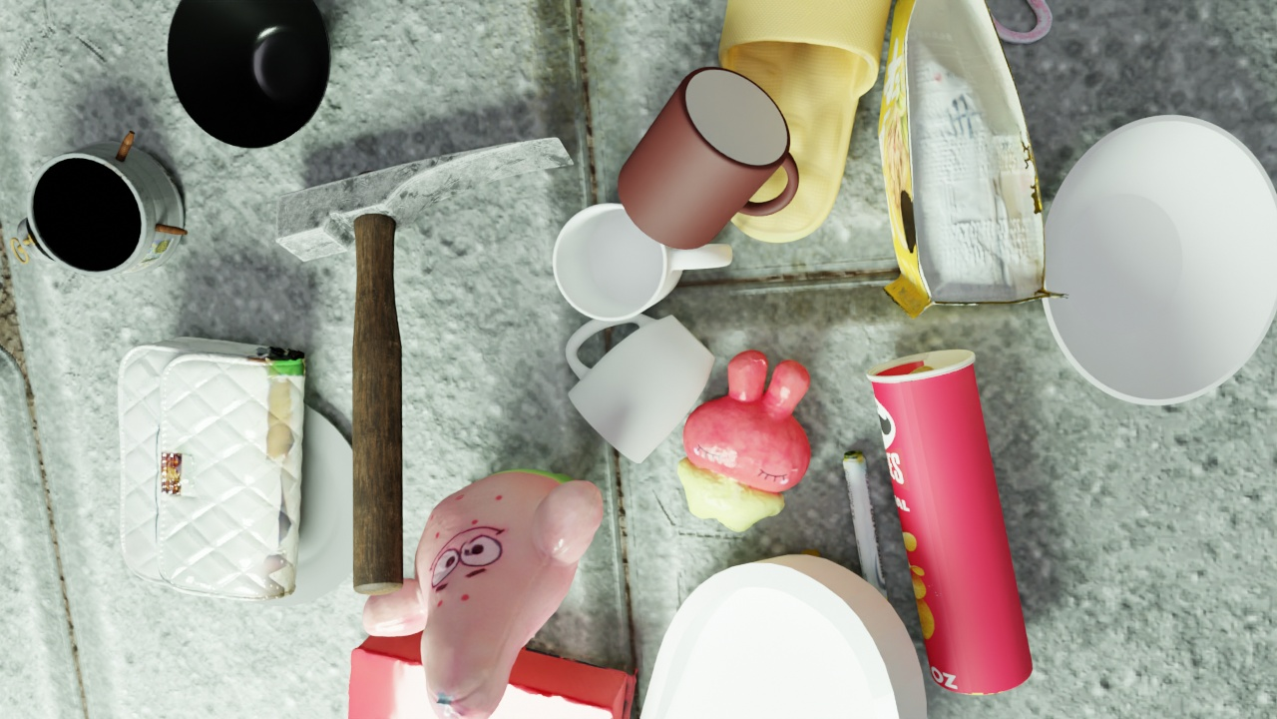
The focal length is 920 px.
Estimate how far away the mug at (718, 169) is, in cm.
55.1
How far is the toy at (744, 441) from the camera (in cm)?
64.5
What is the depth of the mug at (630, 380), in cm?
64.8
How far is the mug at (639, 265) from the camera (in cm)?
61.4
